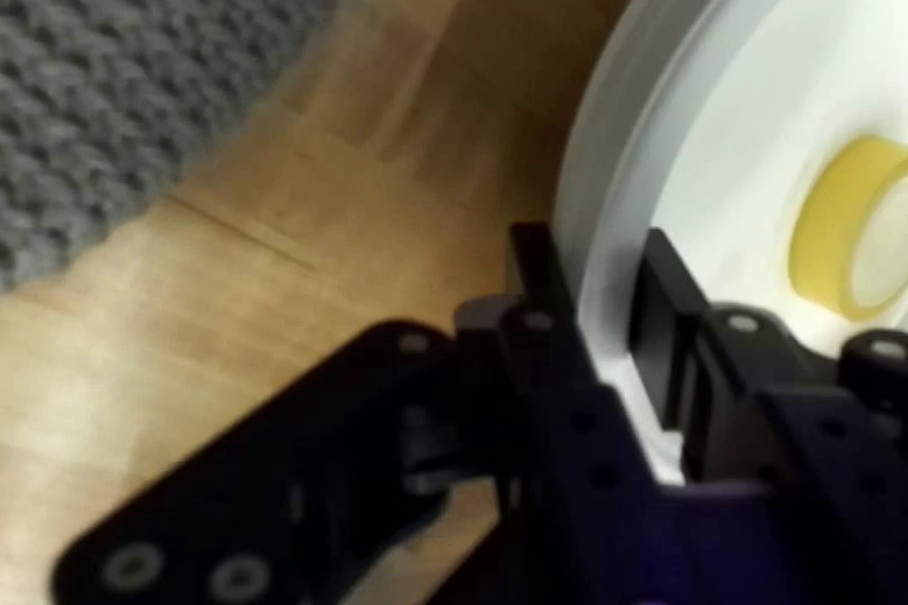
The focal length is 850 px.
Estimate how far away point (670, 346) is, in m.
0.141
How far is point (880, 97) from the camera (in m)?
0.211
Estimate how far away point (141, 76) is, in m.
0.127
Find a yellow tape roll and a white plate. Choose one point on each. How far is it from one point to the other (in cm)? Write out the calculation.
Yellow tape roll: at (875, 201), depth ≈ 20.4 cm
White plate: at (829, 20), depth ≈ 19.1 cm
Difference in the image plane ≈ 4.4 cm
Depth difference = 20.4 - 19.1 = 1.3 cm
Total distance = sqrt(difference in the image plane^2 + depth difference^2) = sqrt(4.4^2 + 1.3^2) = 4.6 cm
